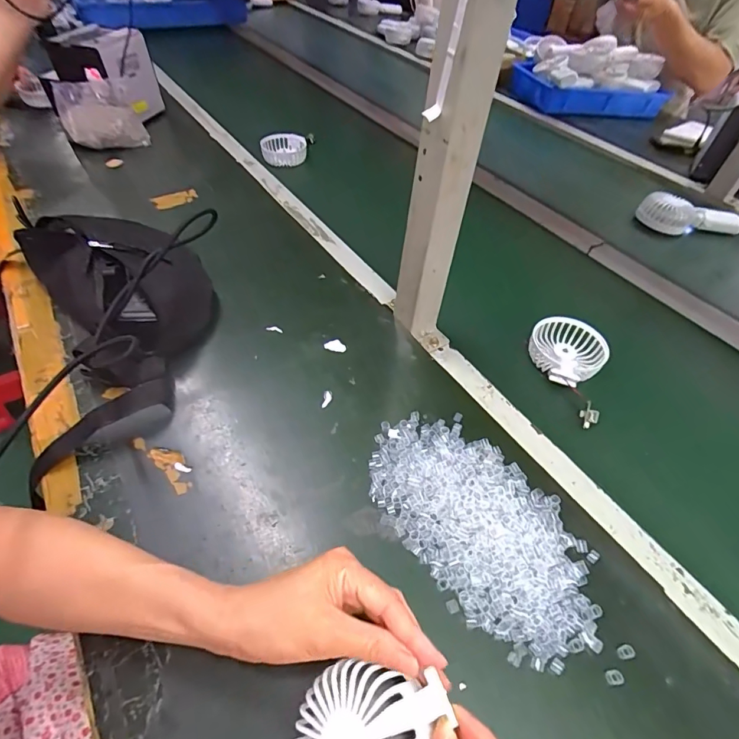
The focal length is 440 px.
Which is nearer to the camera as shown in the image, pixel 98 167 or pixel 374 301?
pixel 374 301

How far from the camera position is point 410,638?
267mm

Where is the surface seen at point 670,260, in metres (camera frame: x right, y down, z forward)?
(0.578, -0.210, 0.848)

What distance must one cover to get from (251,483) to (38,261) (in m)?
0.40

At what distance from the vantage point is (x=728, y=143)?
0.86 m

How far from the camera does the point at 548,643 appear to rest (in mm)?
328

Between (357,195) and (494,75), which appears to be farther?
(357,195)

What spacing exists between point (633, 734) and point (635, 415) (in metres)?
0.58

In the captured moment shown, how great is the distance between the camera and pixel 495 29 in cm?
33.0

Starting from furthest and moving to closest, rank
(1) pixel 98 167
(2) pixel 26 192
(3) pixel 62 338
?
(1) pixel 98 167
(2) pixel 26 192
(3) pixel 62 338

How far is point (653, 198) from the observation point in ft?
2.58

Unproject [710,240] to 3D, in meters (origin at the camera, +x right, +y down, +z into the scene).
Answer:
(0.630, -0.238, 0.816)

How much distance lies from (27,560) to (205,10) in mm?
1640

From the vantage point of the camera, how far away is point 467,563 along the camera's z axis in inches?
13.98

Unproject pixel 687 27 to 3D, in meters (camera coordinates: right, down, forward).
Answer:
(0.774, -0.833, 1.071)

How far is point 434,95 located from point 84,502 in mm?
467

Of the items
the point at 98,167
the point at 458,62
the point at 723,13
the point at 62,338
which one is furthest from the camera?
the point at 723,13

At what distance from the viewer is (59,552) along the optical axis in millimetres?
297

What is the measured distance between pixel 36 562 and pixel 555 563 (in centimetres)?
37.8

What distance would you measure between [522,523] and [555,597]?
0.190 ft

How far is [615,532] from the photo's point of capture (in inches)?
15.79

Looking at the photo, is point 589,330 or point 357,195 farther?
point 357,195

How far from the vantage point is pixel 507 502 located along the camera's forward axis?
0.39 metres
